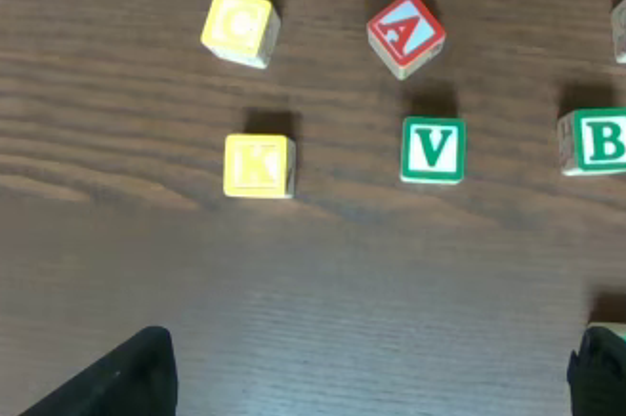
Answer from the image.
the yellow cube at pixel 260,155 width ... 3.4 centimetres
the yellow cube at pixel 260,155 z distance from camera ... 30.4 centimetres
